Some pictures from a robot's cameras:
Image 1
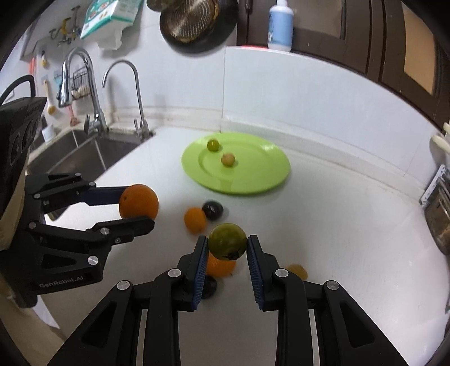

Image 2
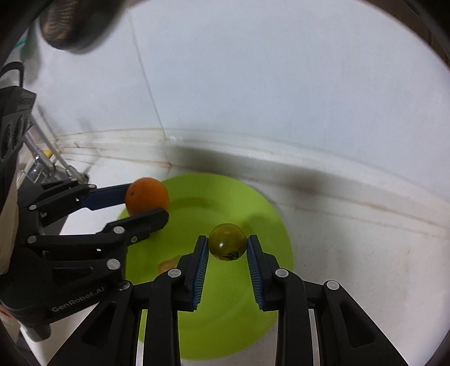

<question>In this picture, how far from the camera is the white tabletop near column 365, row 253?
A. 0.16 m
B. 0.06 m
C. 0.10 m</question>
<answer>A</answer>
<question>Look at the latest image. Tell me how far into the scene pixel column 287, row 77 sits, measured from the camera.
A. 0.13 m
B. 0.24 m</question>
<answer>A</answer>
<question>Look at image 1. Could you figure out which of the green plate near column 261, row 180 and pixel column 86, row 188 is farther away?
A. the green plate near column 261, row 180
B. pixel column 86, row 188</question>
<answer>A</answer>
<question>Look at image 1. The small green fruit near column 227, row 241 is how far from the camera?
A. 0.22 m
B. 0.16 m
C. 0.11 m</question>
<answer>C</answer>
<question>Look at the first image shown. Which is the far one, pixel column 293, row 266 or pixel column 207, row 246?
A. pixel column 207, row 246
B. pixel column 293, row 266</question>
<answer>B</answer>
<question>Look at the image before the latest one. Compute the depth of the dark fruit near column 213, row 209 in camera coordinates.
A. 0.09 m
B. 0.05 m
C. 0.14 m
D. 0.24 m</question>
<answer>D</answer>
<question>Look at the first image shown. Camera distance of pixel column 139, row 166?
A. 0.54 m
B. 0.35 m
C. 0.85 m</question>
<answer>B</answer>
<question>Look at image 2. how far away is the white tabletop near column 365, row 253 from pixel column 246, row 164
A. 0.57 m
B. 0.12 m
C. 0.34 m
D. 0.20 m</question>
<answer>D</answer>
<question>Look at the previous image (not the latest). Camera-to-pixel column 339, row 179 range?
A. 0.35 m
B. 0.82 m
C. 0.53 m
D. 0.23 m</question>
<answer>A</answer>
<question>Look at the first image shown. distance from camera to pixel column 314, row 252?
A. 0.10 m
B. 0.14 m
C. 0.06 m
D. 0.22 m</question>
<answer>D</answer>
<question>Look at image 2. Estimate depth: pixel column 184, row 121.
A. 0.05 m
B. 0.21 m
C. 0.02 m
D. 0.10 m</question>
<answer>B</answer>
